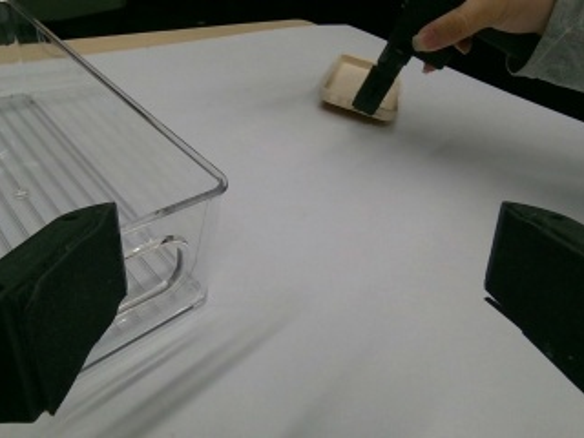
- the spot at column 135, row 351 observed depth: 18cm
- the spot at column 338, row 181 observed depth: 31cm
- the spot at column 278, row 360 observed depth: 19cm
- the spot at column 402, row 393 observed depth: 19cm
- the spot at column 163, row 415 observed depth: 16cm
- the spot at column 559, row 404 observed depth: 20cm
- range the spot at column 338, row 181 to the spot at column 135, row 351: 20cm
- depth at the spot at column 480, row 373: 21cm
